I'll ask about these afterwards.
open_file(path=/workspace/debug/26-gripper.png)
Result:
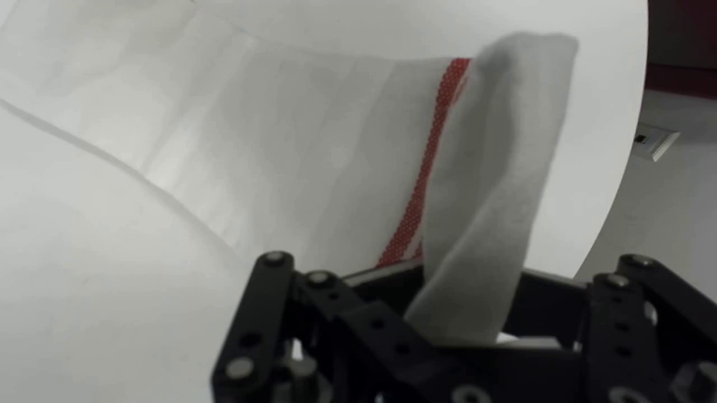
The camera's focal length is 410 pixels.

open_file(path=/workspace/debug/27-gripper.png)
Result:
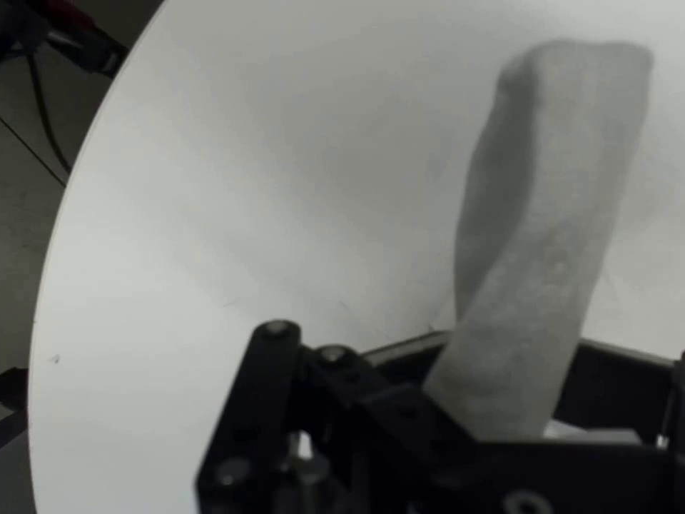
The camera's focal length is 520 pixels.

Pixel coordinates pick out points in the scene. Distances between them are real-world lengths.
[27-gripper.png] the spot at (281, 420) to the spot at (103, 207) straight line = 10.6 inches
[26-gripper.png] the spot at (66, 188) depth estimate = 14.8 inches
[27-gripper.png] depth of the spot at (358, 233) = 12.6 inches
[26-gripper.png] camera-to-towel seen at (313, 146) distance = 15.8 inches
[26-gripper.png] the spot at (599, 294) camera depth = 4.1 inches
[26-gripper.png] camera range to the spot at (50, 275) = 16.0 inches
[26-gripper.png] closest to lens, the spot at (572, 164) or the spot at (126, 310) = the spot at (126, 310)
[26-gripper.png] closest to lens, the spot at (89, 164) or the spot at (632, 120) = the spot at (89, 164)
